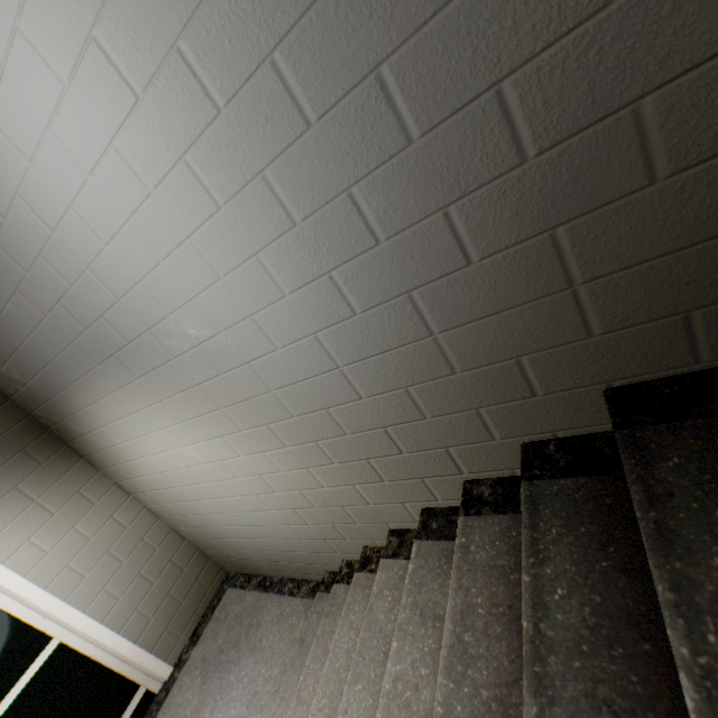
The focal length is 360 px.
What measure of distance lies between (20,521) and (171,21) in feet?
10.7

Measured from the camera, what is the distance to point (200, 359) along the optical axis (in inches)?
64.2

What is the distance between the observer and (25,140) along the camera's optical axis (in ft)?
3.99

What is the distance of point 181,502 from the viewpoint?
9.30 feet

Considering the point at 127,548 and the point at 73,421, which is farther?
the point at 127,548

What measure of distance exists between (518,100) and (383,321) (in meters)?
0.65

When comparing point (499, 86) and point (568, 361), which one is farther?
point (568, 361)

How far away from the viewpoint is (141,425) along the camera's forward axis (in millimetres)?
2242

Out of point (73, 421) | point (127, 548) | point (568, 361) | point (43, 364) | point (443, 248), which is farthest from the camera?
point (127, 548)

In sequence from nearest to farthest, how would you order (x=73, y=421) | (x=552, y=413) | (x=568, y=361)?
(x=568, y=361), (x=552, y=413), (x=73, y=421)

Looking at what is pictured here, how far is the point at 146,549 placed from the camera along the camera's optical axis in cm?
311

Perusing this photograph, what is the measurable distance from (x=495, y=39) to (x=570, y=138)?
0.80 ft

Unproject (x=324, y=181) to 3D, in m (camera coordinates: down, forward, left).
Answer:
(-0.48, 0.97, 0.09)

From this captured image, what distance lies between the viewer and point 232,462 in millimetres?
2141

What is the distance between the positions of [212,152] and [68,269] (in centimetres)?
101

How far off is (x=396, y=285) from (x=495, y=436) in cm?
68

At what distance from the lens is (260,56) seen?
844 mm

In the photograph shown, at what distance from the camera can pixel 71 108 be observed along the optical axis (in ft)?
3.56

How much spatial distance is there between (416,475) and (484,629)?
2.07 ft

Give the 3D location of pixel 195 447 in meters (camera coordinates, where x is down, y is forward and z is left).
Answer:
(0.53, 2.18, 0.99)

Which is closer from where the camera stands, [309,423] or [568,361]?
[568,361]

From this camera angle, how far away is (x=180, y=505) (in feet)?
9.49

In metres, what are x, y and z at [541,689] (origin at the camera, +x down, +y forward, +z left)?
(0.71, 0.77, -0.39)
